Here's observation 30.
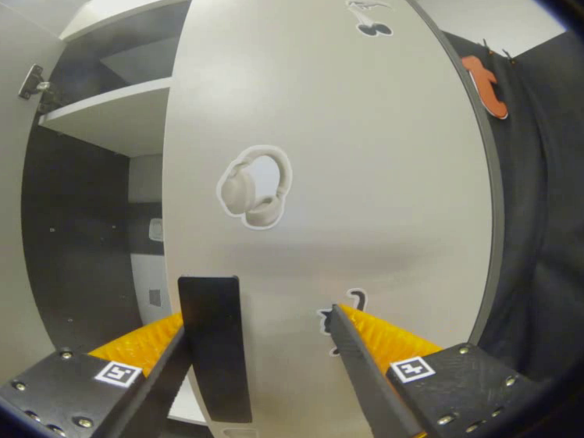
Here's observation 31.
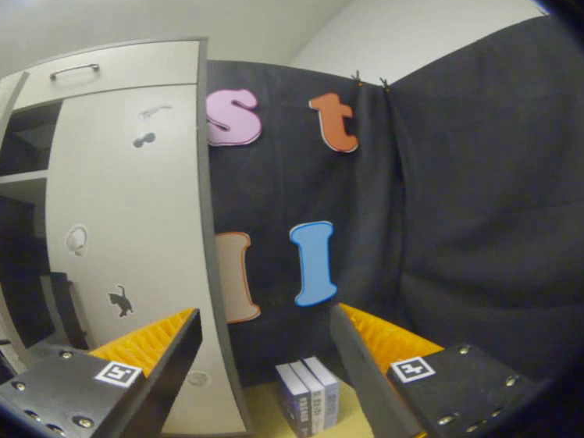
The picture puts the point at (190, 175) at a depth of 337 mm.
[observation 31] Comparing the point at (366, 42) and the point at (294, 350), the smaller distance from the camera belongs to the point at (294, 350).
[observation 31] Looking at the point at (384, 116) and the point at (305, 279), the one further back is the point at (384, 116).
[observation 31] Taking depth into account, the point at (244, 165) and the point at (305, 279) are 452 mm apart.
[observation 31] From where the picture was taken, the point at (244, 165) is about 724 mm away.
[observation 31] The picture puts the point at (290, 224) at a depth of 774 mm.
